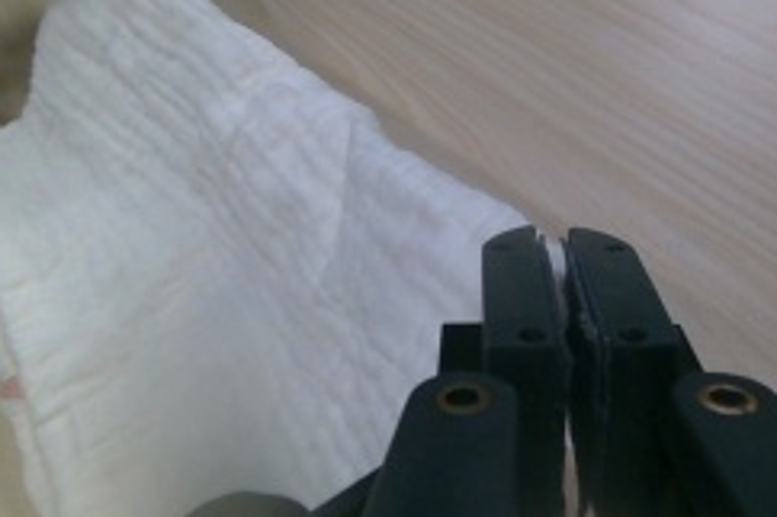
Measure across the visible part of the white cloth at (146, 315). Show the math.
Actual size: about 14.2 cm
Edge pixels: (26, 480), (318, 81)
Size in pixels = sqrt((318 - 26)^2 + (480 - 81)^2) = 494 px
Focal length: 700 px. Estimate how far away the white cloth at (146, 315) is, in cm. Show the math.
Depth = focal length * actual size / size in pixels = 700 * 14.2 / 494 = 20.1 cm
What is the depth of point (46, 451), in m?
0.19
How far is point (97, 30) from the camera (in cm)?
26.6
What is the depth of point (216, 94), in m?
0.24
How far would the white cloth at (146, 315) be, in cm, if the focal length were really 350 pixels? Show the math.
Depth = focal length * actual size / size in pixels = 350 * 14.2 / 494 = 10.1 cm
